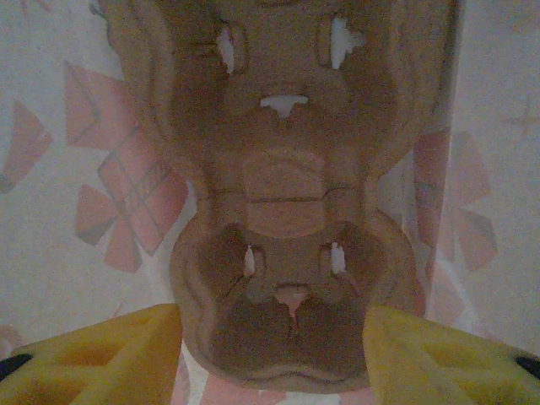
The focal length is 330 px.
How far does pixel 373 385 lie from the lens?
0.281 feet

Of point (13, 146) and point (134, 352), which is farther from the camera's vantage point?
point (13, 146)

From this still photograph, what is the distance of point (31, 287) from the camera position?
0.212 meters

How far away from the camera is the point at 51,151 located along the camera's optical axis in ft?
0.568

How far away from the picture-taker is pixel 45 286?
21.1 centimetres

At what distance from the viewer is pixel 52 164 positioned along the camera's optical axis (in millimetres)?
176

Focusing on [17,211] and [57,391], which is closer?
[57,391]

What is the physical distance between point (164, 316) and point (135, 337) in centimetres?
1.1

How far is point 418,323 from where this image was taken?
79mm

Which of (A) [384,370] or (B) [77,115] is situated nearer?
(A) [384,370]

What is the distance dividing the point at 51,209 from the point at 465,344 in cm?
20.5

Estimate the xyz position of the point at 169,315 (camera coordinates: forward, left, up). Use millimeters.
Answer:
(84, 25, -29)

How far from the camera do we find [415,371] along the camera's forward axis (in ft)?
0.207

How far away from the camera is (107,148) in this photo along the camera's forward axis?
168mm

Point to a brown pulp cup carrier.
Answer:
(287, 194)

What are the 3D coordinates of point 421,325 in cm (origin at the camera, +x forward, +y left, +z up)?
(7.8, -3.6, -2.9)

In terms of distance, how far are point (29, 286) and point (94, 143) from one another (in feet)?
0.379

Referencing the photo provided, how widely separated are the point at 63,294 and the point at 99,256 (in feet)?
0.141
